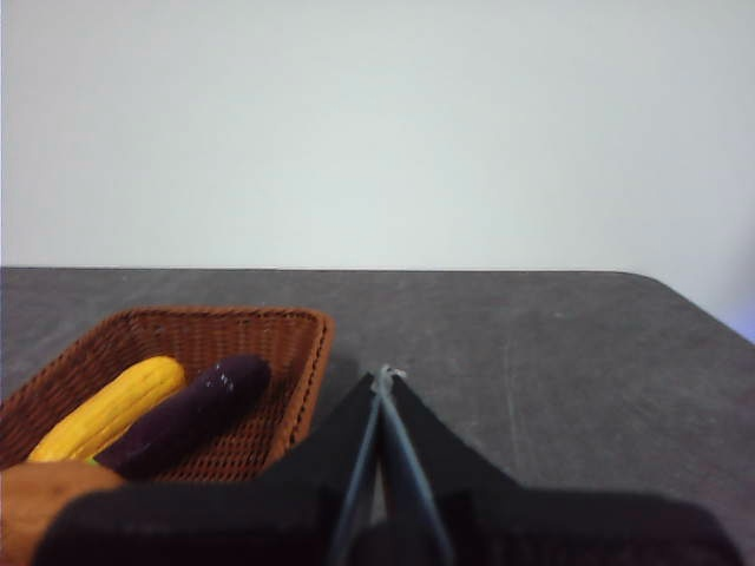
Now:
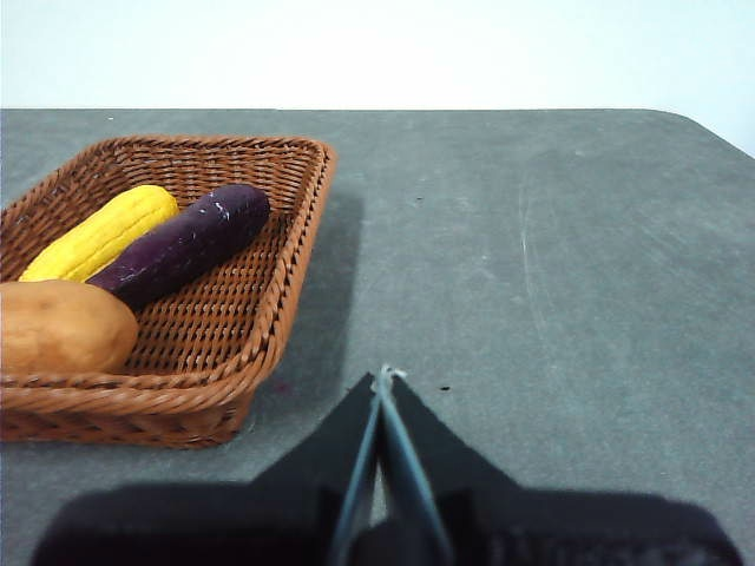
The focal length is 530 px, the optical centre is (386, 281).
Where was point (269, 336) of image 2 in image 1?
hidden
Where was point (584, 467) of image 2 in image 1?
out of view
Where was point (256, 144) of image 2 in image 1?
[261, 314]
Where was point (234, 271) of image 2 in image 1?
[233, 441]
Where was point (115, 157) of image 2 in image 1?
[129, 326]
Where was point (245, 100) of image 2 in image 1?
[251, 261]
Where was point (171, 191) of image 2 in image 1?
[179, 358]
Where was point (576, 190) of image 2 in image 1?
[557, 353]
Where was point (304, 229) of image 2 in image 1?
[305, 403]
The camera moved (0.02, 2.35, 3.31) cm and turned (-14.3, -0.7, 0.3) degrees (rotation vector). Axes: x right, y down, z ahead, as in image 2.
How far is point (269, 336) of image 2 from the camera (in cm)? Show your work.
Same point in image 1: hidden, so can't triangulate
Estimated depth ~ 22.6 cm
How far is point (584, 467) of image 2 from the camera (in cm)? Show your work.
Same point in image 1: out of view, so can't triangulate
Estimated depth ~ 25.0 cm
